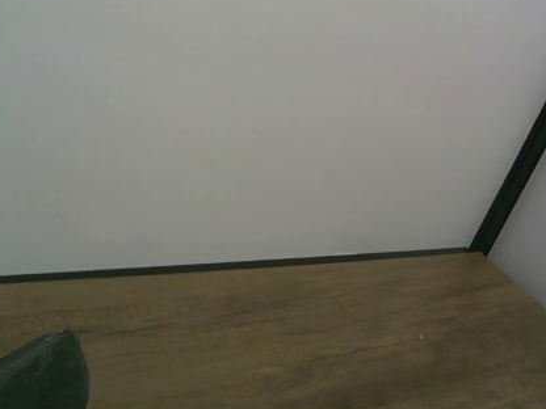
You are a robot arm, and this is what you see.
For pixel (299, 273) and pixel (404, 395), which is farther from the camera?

pixel (299, 273)

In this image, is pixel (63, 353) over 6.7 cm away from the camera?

yes

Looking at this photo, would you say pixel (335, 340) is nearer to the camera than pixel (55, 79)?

no

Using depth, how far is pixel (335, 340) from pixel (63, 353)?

57.8 cm

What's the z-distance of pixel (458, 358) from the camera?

67.0 cm

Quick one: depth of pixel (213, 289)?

66.7 cm

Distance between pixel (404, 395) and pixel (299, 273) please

22.8 cm

